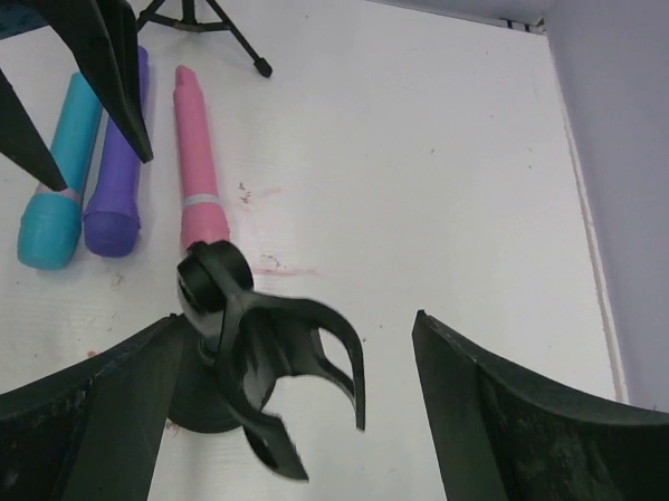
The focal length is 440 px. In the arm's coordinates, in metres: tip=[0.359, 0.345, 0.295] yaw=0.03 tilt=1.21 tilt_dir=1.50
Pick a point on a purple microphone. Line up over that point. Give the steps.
Purple microphone: at (112, 220)
Where the gripper would land: (296, 328)
Offset right in the picture ~ -0.118 m
Offset up in the picture ~ 0.136 m
Picture right, in the arm's axes = (cos(yaw), sin(yaw)) = (cos(0.03), sin(0.03)) = (1.000, 0.030)
Picture up, in the arm's axes = (-sin(yaw), cos(yaw)) = (-0.030, 1.000)
Move = offset right * picture right + offset up * picture up = -0.118 * (1.000, 0.030) + 0.136 * (-0.030, 1.000) = (-0.122, 0.132) m
Target = tip + move = (0.359, 0.345) + (-0.122, 0.132) = (0.237, 0.477) m
Distance to move = sqrt((-0.122)**2 + 0.132**2) = 0.180 m
Lined up already (within 0.02 m)? 0.180 >= 0.02, so no
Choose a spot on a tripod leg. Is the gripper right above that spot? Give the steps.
Tripod leg: at (263, 67)
Where the gripper would land: (296, 328)
Offset right in the picture ~ 0.012 m, after correcting for the viewing angle (in raw pixels, the point is left of the landing spot)
Offset up in the picture ~ 0.353 m
Picture right, in the arm's axes = (cos(yaw), sin(yaw)) = (cos(0.03), sin(0.03)) = (1.000, 0.030)
Picture up, in the arm's axes = (-sin(yaw), cos(yaw)) = (-0.030, 1.000)
Move = offset right * picture right + offset up * picture up = 0.012 * (1.000, 0.030) + 0.353 * (-0.030, 1.000) = (0.001, 0.353) m
Target = tip + move = (0.359, 0.345) + (0.001, 0.353) = (0.360, 0.698) m
Distance to move = sqrt(0.001**2 + 0.353**2) = 0.353 m
Lined up (within 0.02 m)? 0.353 >= 0.02, so no
